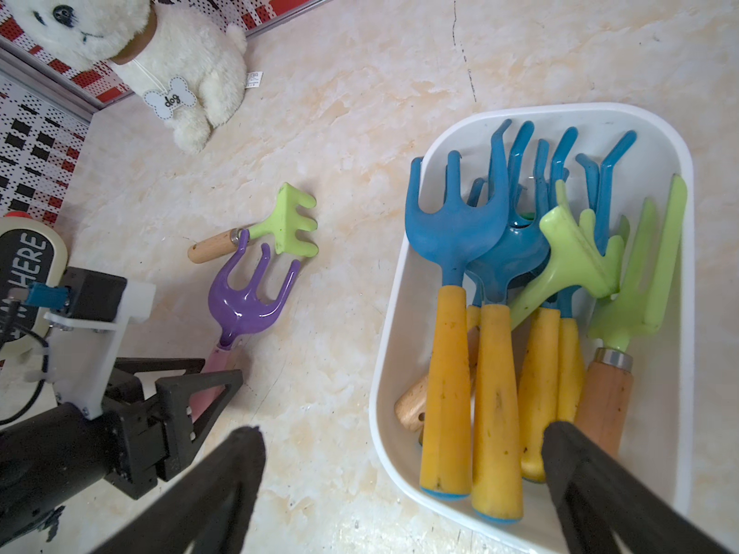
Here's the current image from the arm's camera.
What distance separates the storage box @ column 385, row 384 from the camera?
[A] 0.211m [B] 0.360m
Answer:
A
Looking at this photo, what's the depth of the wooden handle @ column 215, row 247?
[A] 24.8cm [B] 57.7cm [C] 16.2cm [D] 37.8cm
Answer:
D
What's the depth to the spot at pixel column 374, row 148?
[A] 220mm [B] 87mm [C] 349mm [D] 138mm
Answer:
C
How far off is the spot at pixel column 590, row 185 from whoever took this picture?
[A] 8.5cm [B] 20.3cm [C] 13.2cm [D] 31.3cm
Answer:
B
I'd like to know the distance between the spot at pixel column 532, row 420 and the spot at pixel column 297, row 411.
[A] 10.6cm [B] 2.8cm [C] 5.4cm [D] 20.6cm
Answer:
D
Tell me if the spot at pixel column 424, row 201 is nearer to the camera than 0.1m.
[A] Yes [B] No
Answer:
B
